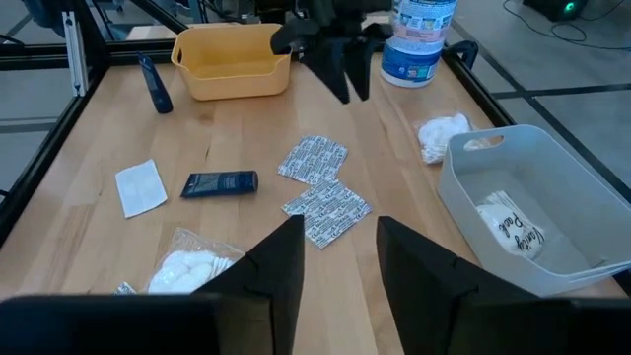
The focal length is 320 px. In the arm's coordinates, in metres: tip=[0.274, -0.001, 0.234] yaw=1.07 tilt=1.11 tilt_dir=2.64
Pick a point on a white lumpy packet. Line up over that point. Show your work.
White lumpy packet: pixel (518, 235)
Spot straight below the gripper: below the image
Gap right in the image: about 0.226 m
Gap up in the image: about 0.143 m
Image right, in the arm's axes = (cos(yaw), sin(yaw)) = (cos(1.07), sin(1.07)) = (0.480, 0.877)
Image up, in the arm's axes = (-sin(yaw), cos(yaw)) = (-0.877, 0.480)
Move = gap right * image right + gap up * image up = 0.226 * (0.480, 0.877) + 0.143 * (-0.877, 0.480) = (-0.017, 0.267) m
Goal = tip + move = (0.274, -0.001) + (-0.017, 0.267) = (0.257, 0.266) m
Length of the move = sqrt((-0.017)^2 + 0.267^2) = 0.268 m
Lined up before the move (within 0.02 m)? 0.268 >= 0.02, so no
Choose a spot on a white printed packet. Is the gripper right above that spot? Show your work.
White printed packet: pixel (331, 206)
Spot straight below the gripper: below the image
Gap right in the image: about 0.011 m
Gap up in the image: about 0.202 m
Image right, in the arm's axes = (cos(yaw), sin(yaw)) = (cos(1.07), sin(1.07)) = (0.480, 0.877)
Image up, in the arm's axes = (-sin(yaw), cos(yaw)) = (-0.877, 0.480)
Move = gap right * image right + gap up * image up = 0.011 * (0.480, 0.877) + 0.202 * (-0.877, 0.480) = (-0.172, 0.107) m
Goal = tip + move = (0.274, -0.001) + (-0.172, 0.107) = (0.102, 0.106) m
Length of the move = sqrt((-0.172)^2 + 0.107^2) = 0.203 m
Lined up (within 0.02 m)? 0.203 >= 0.02, so no
